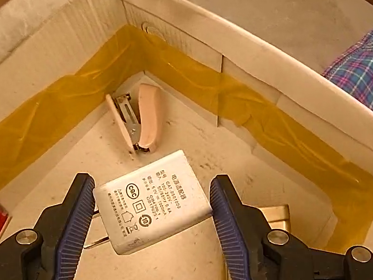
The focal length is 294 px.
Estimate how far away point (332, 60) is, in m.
0.263
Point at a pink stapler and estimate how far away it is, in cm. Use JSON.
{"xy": [140, 122], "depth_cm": 24.1}
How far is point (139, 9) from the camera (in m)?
0.191
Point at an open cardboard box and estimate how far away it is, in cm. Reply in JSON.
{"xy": [319, 77], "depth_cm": 12.1}
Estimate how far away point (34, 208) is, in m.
0.234
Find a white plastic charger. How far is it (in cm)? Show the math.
Location: (152, 204)
Edges: (103, 225), (199, 182)
Size in pixels = sqrt((199 - 103)**2 + (225 - 182)**2) = 105 px
Real size ~ 4.0 cm
Depth = focal length * real size / size in pixels = 294 * 4.0 / 105 = 11.2 cm
